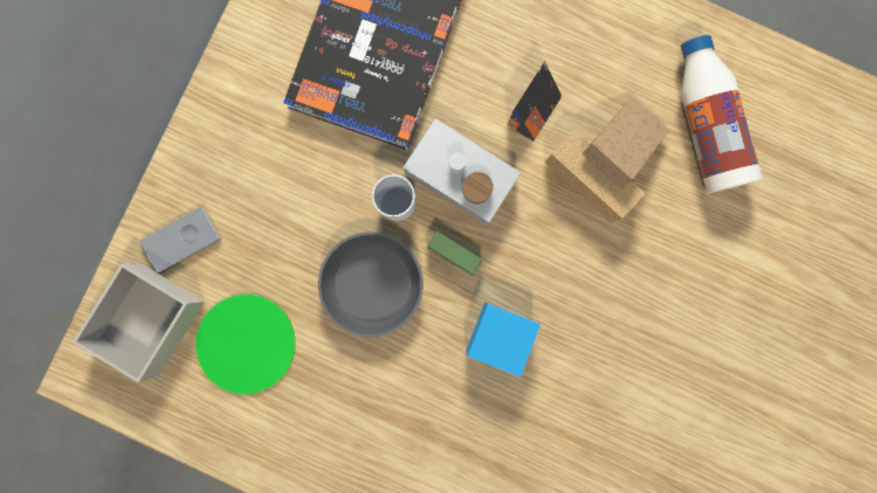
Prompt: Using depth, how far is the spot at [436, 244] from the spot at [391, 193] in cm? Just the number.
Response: 7.4

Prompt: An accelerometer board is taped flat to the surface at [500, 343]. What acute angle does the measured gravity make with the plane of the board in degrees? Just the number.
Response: 90

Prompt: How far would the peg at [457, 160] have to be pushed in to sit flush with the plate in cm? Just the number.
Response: 2.0

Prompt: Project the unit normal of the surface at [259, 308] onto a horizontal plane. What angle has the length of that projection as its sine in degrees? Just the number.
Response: 0

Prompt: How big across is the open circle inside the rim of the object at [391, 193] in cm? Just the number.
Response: 3.7

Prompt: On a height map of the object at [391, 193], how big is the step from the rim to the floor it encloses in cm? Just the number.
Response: 6.6

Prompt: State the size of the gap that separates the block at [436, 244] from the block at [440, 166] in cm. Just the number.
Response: 3.2

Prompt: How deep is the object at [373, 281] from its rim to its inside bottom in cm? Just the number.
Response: 2.4

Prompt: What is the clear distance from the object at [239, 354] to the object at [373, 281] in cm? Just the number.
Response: 4.4

